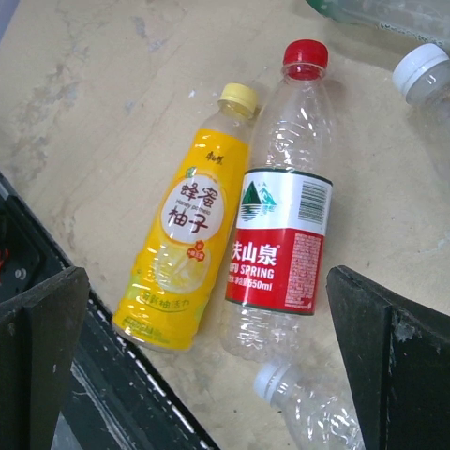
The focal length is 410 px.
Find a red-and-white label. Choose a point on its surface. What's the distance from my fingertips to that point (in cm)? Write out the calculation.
Where the fingertips would meet: at (206, 273), depth ≈ 15.0 cm
Red-and-white label: at (284, 206), depth ≈ 26.0 cm
Ahead = object depth - fingertip depth = 26.0 - 15.0 = 11.0 cm
Right of the fingertips ≈ 4.9 cm
Down from the fingertips ≈ -3.1 cm
Total distance = sqrt(ahead^2 + right^2 + down^2) = sqrt(11.0^2 + 4.9^2 + (-3.1)^2) = 12.4 cm
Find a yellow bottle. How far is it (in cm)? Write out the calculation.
Position in the image: (179, 257)
Opposite edges: (146, 345), (248, 88)
Span in the image = sqrt((248 - 146)^2 + (345 - 88)^2) = 277 px
Physical span ≈ 21.5 cm
Depth = focal length * physical span / span in the image = 410 * 21.5 / 277 = 31.8 cm
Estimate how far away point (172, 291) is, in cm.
29.8
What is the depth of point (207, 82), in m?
0.388
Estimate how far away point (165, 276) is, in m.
0.298
